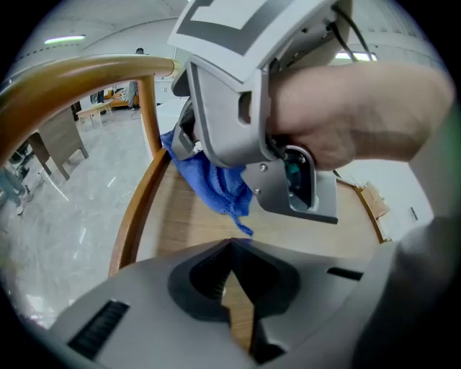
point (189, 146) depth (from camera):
102 mm
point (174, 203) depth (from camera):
120 mm
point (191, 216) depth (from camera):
117 mm
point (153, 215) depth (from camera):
104 mm
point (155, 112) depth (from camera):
110 mm
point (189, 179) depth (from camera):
132 mm
